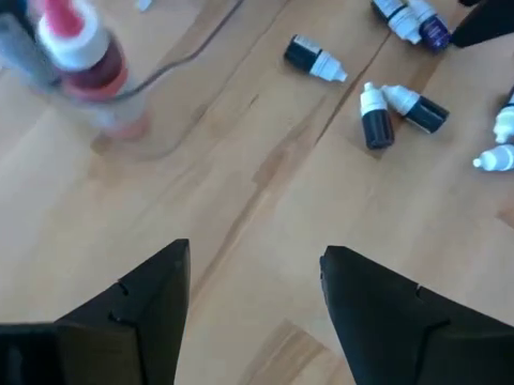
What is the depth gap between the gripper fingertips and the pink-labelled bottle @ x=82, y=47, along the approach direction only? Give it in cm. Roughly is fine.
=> 7
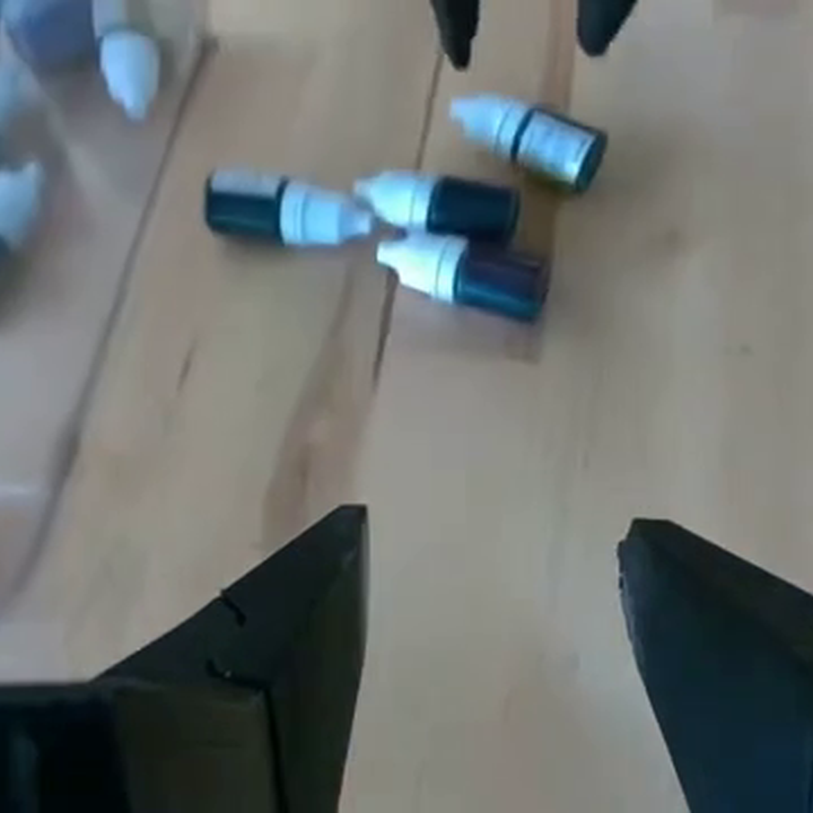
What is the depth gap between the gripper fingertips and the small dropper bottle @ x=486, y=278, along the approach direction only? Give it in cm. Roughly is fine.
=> 10
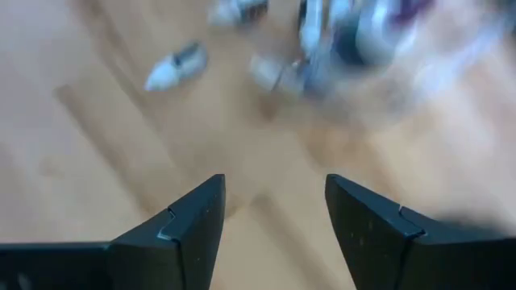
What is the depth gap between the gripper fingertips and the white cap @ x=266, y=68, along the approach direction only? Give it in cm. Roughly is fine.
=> 12
